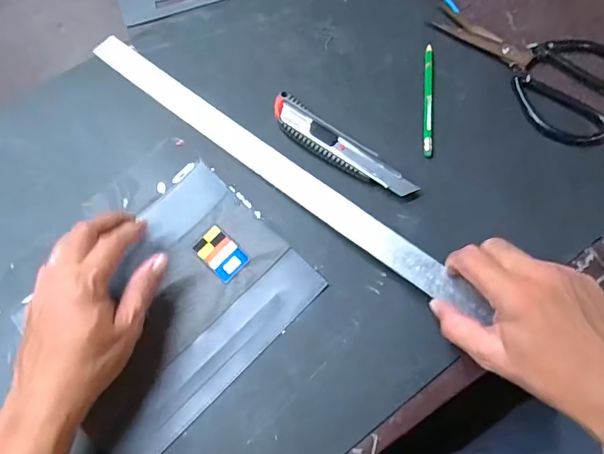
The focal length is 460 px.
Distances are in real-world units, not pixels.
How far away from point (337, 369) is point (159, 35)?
414 mm

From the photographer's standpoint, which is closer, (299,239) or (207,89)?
(299,239)

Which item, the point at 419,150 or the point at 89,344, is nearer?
the point at 89,344

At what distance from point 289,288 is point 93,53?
14.08 inches

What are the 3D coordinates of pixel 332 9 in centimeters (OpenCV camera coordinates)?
(3.5, -25.1, 52.7)

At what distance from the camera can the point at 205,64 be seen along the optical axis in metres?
0.50

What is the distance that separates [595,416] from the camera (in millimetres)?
286

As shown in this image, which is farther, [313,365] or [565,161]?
[565,161]

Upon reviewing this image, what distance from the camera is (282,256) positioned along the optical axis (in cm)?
41.4

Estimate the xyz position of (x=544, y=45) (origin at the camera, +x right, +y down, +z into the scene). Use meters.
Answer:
(0.261, -0.196, 0.493)

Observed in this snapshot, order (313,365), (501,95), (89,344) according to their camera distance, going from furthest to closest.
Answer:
(501,95) > (313,365) > (89,344)

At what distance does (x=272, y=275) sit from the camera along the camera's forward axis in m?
0.41

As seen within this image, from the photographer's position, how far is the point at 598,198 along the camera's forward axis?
1.423ft

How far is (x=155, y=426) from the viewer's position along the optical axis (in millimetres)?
367

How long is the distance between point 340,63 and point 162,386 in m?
0.36

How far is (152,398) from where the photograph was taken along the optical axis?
37.4cm

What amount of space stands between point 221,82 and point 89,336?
11.54 inches

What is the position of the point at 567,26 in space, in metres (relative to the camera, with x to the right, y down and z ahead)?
(0.305, -0.230, 0.525)

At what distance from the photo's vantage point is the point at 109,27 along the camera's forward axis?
53.1 centimetres

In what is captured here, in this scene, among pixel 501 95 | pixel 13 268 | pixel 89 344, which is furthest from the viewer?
pixel 501 95

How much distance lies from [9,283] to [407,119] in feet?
1.35

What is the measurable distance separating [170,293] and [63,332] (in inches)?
3.99

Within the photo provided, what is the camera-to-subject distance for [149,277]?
363mm
